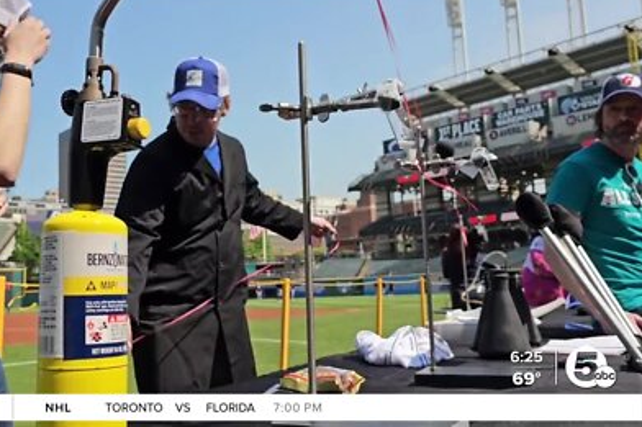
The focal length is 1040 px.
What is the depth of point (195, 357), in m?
3.527
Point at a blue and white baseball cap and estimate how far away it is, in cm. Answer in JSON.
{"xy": [200, 82], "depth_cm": 359.0}
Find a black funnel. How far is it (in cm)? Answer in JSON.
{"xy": [500, 321], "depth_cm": 334.9}
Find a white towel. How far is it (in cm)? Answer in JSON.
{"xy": [403, 347], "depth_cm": 329.9}
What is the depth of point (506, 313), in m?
3.369
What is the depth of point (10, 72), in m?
2.460
